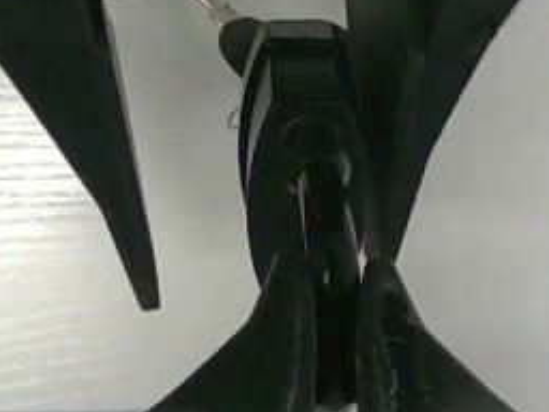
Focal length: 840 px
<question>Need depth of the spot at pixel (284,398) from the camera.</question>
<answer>8.6 cm</answer>
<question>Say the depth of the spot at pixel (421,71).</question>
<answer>16.8 cm</answer>
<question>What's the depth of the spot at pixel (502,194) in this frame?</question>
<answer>29.9 cm</answer>
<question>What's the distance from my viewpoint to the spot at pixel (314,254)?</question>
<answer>14.4 cm</answer>
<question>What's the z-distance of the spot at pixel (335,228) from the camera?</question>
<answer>14.8 cm</answer>
